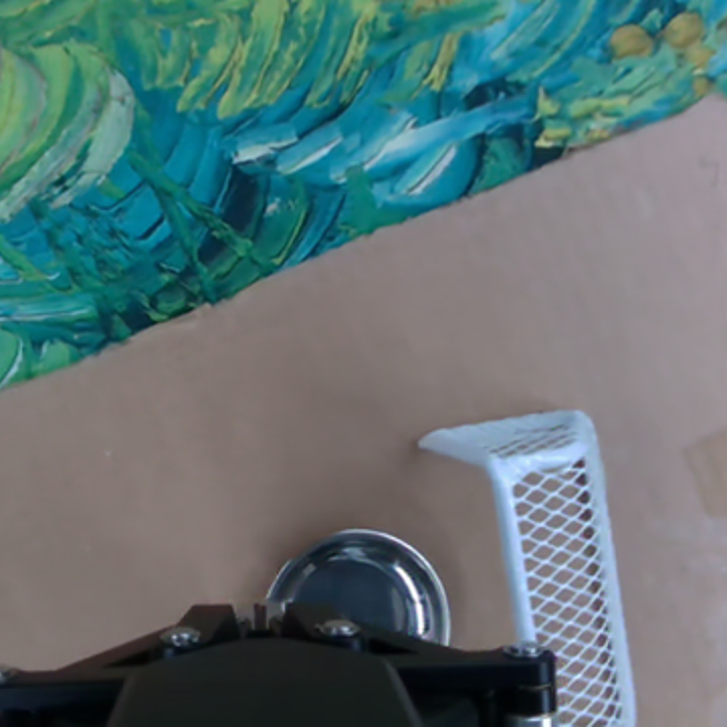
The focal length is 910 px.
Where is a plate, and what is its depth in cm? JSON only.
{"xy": [362, 592], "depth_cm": 29.5}
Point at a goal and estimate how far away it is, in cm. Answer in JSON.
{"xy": [548, 530], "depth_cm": 30.7}
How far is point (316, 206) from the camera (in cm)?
30.2
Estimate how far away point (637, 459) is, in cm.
31.9
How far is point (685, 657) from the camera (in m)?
0.323
